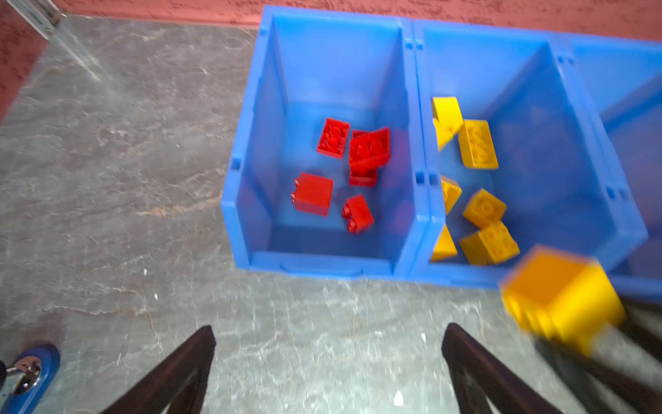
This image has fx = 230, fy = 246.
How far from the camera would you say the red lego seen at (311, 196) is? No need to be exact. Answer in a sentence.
The depth is 0.25 metres.
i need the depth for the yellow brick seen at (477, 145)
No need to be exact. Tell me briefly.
0.30 metres from the camera.
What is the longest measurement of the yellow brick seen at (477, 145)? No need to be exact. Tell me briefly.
0.07 metres, roughly.
